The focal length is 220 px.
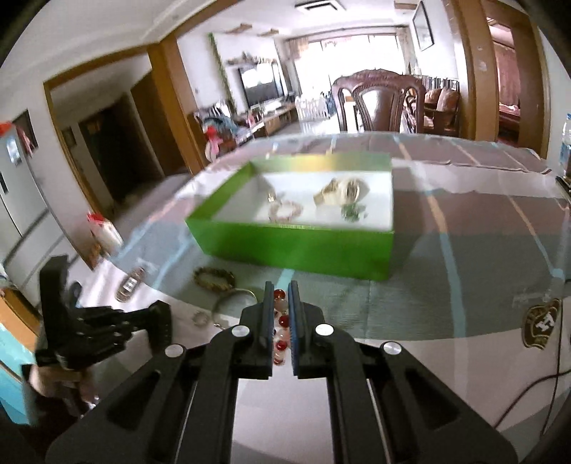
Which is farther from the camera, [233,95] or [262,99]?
[262,99]

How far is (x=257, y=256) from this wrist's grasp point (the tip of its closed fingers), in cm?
15.5

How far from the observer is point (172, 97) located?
2.452 m

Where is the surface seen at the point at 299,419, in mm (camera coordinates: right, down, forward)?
(14, 159, 136)

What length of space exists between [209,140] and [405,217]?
3.151 m

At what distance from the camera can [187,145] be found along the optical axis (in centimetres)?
296.2

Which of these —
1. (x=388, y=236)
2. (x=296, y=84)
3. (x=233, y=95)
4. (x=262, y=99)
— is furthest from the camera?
(x=296, y=84)

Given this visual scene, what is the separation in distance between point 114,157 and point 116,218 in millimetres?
1520

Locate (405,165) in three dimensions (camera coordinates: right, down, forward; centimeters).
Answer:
(26.0, -14.1, 39.8)

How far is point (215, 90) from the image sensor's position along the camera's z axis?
3.111m

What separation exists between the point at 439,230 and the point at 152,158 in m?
4.537

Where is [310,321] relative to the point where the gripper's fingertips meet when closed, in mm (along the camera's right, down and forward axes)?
(10, 0, -44)

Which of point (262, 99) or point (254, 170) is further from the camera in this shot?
point (262, 99)

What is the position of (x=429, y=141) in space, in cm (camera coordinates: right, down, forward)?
(43.4, -26.9, 50.4)

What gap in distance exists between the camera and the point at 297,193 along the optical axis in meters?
0.417

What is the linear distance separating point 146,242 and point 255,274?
12.19 inches

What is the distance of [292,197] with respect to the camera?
1.343 feet

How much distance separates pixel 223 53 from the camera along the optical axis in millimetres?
2937

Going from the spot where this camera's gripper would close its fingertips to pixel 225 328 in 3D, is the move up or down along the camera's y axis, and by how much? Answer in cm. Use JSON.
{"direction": "down", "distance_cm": 7.3}

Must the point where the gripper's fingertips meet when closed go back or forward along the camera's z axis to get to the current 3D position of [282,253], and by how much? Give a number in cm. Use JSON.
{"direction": "forward", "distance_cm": 12.7}

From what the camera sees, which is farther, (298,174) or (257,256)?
(298,174)

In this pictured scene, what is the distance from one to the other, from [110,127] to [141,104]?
104.6 centimetres

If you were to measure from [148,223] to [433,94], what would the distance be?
11.198 ft

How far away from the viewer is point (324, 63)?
14.315 ft

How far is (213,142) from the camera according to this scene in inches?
113.10

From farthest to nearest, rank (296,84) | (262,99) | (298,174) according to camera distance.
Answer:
(296,84) → (262,99) → (298,174)

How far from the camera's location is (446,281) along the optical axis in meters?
0.196
